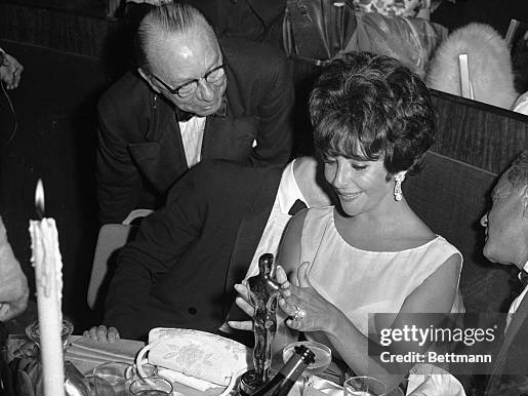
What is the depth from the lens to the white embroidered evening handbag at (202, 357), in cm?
181.1
